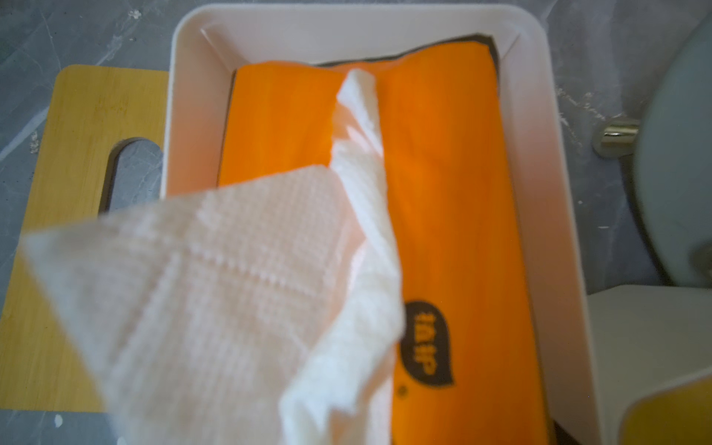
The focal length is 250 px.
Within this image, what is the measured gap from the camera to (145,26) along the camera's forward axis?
18.5 cm

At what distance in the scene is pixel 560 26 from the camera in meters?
0.21

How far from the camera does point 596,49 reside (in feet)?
0.69

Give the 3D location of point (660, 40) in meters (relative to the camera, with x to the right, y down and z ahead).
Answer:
(0.259, -0.149, 0.217)

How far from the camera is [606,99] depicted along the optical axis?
0.671 ft

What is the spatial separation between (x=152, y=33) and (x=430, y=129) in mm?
228

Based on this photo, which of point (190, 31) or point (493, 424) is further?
point (190, 31)

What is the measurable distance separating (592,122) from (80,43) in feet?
1.28

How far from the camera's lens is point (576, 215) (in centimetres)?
18.8

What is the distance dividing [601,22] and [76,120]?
41.6cm

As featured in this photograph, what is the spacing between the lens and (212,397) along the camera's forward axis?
0.216 ft

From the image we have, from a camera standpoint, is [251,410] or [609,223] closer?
[251,410]

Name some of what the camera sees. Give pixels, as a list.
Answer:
- loose sheet [231,269]
- tissue pack [455,192]

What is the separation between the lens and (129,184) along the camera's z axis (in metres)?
0.17

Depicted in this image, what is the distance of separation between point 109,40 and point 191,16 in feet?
0.45

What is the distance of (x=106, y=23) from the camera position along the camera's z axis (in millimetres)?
183

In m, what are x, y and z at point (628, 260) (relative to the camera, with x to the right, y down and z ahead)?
(0.197, 0.026, 0.186)

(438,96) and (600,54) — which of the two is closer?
(438,96)
